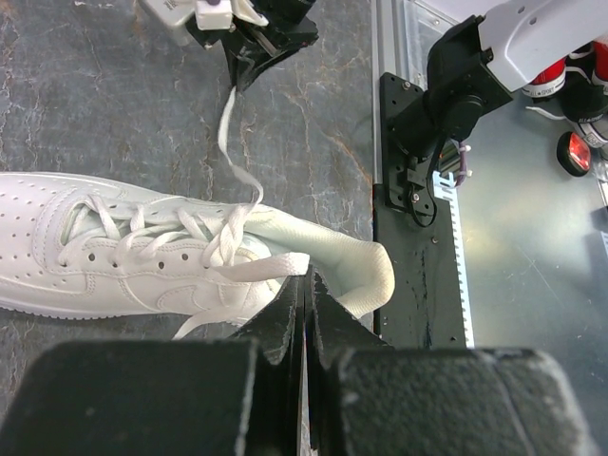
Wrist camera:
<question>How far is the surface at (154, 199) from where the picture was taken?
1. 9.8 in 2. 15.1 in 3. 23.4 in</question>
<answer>1. 9.8 in</answer>
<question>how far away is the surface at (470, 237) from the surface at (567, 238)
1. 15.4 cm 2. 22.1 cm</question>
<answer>2. 22.1 cm</answer>
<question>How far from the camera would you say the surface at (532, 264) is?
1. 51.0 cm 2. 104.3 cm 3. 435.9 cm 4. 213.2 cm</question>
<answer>1. 51.0 cm</answer>
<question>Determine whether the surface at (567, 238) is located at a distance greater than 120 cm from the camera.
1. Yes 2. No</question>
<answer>2. No</answer>
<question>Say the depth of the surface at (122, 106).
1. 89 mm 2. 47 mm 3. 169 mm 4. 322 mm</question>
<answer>4. 322 mm</answer>
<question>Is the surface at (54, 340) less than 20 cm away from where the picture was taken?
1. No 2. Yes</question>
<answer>1. No</answer>
